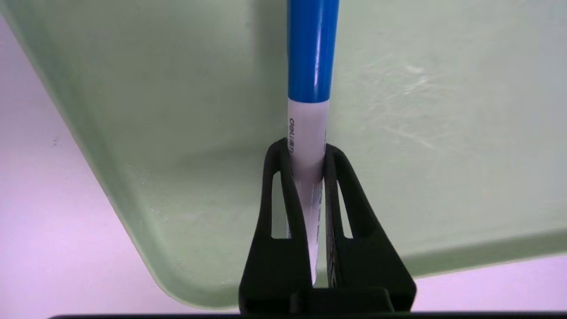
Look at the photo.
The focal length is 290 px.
Query: Where along the depth axis is the point at [298, 132], counting from the camera, in inches?
Result: 5.1 inches
Query: The point at [295, 272] is how far from the blue cap at [310, 48], in inches?
Result: 3.2 inches
Query: how far away is the point at [561, 153] from the point at [298, 132]
[inches]
Result: 5.6 inches
Query: Tell me the distance from the viewpoint to the point at [254, 285]. [inches]
Result: 3.3 inches
Query: How far does the camera sit from the point at [397, 86], in inches?
Result: 5.1 inches
Query: Is the point at [561, 153] at a shallower depth than the point at [499, 69]? Yes or no?
Result: No
Query: What distance separates the point at [499, 69] from the point at [397, 86], in inches?
Result: 1.8 inches
